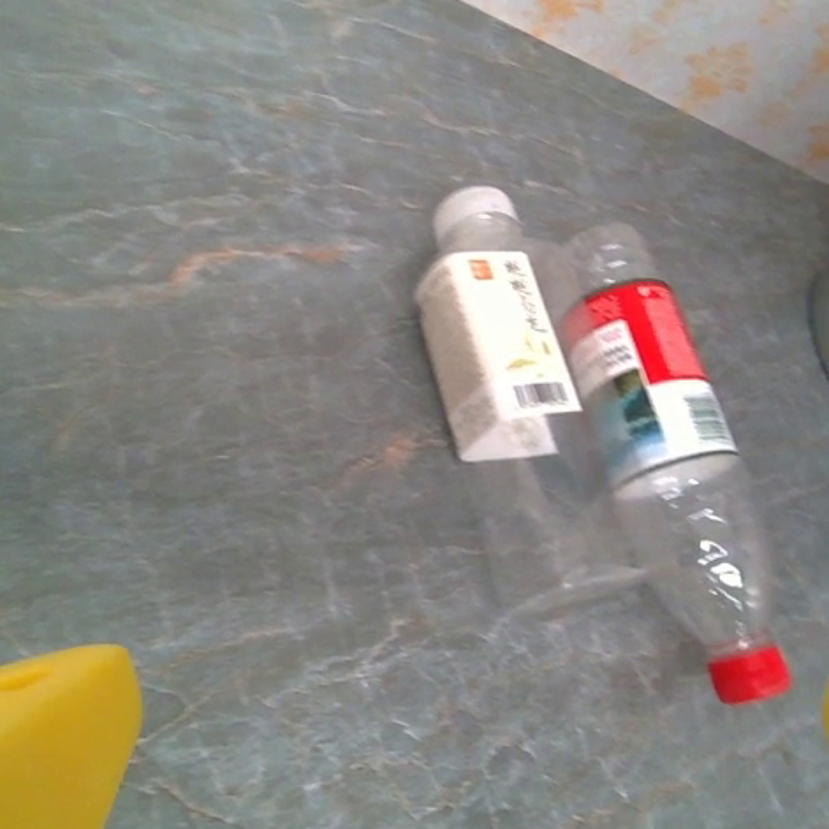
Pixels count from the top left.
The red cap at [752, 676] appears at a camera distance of 11.2 inches.
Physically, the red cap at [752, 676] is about 1.2 inches in length.
